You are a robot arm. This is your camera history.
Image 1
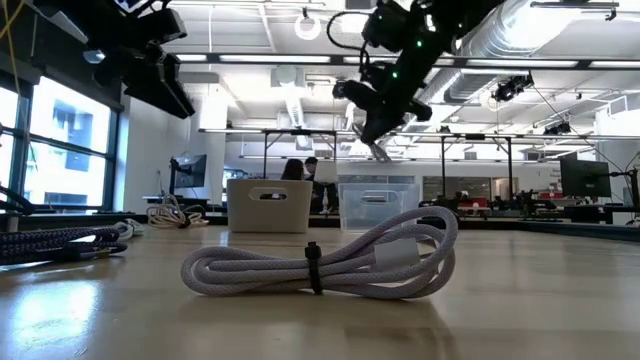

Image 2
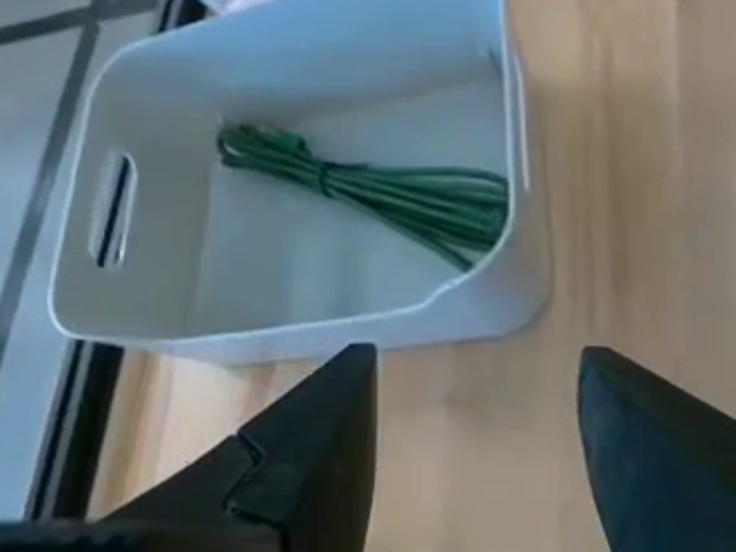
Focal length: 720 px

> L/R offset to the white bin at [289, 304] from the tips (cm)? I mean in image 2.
7.5 centimetres left
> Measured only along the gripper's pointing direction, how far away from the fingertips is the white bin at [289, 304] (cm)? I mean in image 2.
about 21.6 centimetres
